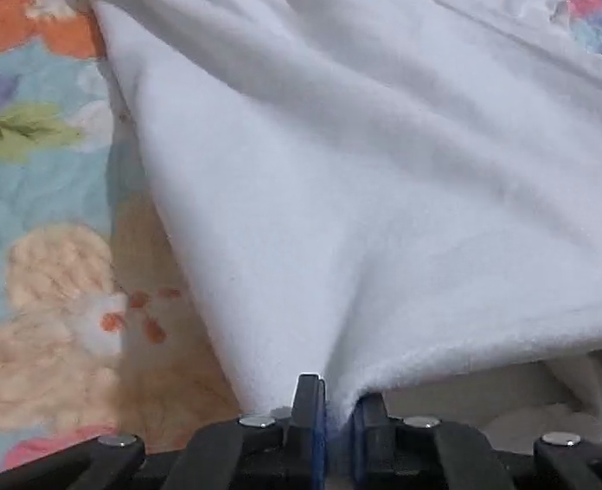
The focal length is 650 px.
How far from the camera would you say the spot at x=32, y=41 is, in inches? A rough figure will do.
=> 17 in
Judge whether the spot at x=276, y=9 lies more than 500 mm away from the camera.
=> no
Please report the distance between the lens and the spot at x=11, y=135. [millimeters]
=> 358 mm
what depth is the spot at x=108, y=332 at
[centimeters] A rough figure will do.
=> 27 cm
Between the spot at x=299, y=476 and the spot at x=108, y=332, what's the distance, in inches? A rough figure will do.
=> 8 in
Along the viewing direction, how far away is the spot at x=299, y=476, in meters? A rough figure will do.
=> 0.09 m
